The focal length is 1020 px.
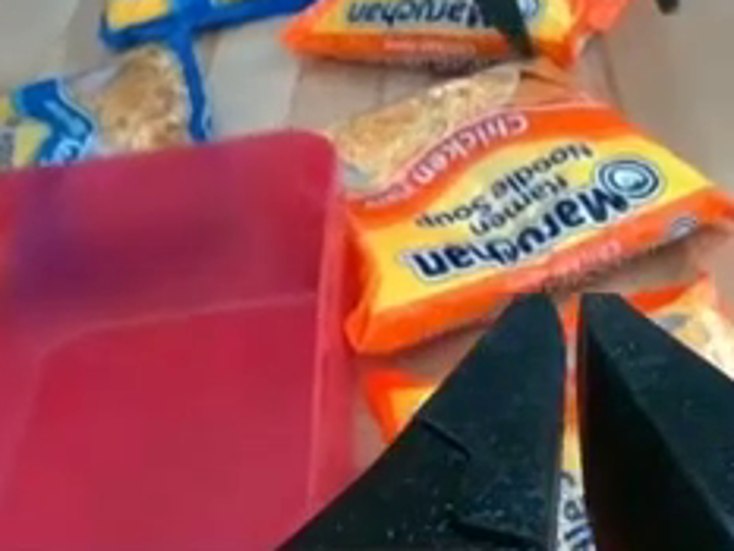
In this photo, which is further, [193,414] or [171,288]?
[171,288]

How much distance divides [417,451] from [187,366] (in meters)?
0.291

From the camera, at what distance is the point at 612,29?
0.459 meters

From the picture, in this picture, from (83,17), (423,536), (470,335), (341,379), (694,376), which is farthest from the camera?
(83,17)

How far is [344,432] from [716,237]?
0.499ft

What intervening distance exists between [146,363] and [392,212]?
9.8 centimetres

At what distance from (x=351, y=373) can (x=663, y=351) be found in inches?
8.79

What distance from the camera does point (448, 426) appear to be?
0.075 m

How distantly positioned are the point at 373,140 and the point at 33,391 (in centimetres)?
14.4

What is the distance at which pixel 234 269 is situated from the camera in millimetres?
365

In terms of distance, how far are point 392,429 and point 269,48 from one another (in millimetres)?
272

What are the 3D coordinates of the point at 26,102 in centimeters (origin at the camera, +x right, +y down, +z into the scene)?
(-14.9, -7.8, 46.7)

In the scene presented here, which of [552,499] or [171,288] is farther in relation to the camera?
[171,288]

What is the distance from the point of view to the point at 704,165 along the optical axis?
0.378 metres

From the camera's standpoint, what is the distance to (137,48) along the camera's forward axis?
0.524m

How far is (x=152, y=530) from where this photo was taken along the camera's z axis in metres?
0.310

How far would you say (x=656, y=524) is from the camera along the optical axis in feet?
0.237

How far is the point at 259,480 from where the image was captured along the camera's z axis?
0.313m

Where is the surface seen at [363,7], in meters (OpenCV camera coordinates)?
(-0.001, -0.125, 0.471)

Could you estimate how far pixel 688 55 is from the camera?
0.434 metres

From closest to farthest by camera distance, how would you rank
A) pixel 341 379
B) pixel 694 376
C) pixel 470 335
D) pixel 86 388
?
pixel 694 376, pixel 341 379, pixel 470 335, pixel 86 388

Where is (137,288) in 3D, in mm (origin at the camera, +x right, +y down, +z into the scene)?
(-79, 4, 373)
